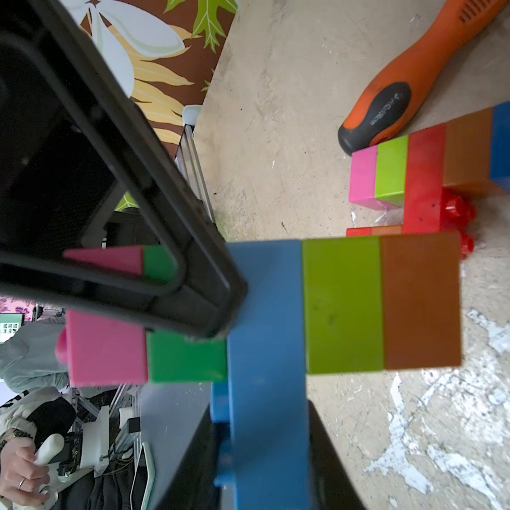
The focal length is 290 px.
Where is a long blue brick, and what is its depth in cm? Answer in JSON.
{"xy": [265, 338], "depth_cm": 7.0}
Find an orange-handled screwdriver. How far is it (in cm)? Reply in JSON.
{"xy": [390, 101], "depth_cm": 17.6}
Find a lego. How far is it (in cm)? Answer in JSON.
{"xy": [341, 262], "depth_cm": 7.0}
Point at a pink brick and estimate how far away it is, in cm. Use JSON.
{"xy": [364, 158], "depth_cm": 18.4}
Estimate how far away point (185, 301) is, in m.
0.066
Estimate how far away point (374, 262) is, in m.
0.070
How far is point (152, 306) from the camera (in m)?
0.065
